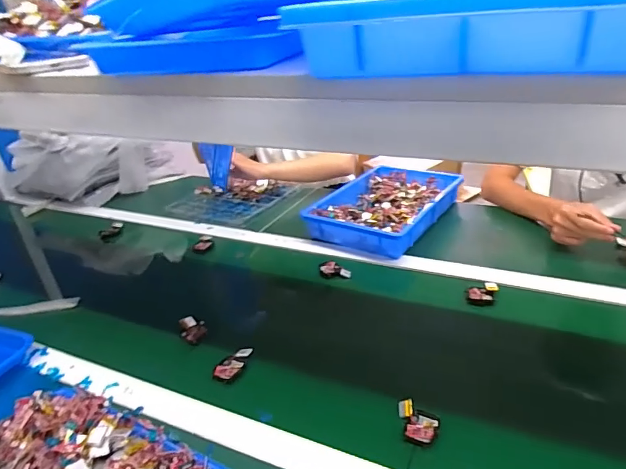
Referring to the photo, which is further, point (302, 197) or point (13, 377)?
point (302, 197)

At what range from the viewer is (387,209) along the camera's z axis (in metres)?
0.968

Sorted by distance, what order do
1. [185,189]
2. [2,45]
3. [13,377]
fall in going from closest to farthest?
1. [2,45]
2. [13,377]
3. [185,189]

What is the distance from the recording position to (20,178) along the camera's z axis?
1.280 meters

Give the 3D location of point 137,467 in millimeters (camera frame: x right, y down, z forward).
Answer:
(-180, 240, 464)

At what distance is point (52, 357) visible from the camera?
0.691m

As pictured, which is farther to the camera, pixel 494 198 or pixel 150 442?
pixel 494 198

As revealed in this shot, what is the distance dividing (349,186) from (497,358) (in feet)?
2.043

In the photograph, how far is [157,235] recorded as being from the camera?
138.9cm

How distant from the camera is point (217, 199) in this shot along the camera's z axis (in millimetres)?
1160

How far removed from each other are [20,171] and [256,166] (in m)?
0.717

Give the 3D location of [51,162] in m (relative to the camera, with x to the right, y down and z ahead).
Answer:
(-0.656, -0.182, 1.154)

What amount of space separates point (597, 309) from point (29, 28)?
1.214 meters

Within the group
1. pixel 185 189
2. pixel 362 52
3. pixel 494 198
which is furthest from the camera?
pixel 185 189

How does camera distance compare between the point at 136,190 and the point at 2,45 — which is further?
the point at 136,190

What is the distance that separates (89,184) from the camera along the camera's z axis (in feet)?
3.981

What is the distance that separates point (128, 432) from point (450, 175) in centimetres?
86.9

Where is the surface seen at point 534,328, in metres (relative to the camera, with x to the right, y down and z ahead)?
(0.576, 0.245, 1.081)

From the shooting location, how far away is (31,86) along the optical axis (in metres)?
0.442

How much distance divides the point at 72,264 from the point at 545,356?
1424mm

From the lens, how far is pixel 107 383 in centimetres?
64.1

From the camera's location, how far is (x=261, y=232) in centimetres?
98.7

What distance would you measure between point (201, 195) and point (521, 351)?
94.2cm
